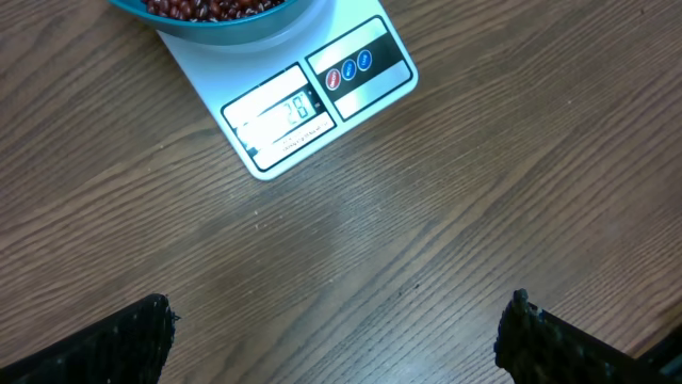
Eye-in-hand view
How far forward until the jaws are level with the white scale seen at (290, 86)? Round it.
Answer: Only counting the approach direction, the white scale seen at (290, 86) is forward of the fingertip plane by 19cm.
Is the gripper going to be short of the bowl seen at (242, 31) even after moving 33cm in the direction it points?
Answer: No.
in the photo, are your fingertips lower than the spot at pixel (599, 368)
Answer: No.
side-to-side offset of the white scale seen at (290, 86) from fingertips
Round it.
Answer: The lateral offset of the white scale seen at (290, 86) from the gripper fingertips is 4cm to the left.
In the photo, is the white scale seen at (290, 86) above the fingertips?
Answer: Yes.
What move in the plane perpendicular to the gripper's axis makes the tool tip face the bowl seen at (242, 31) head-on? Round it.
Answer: You point straight at the bowl seen at (242, 31) after moving 6cm to the left and 7cm up.
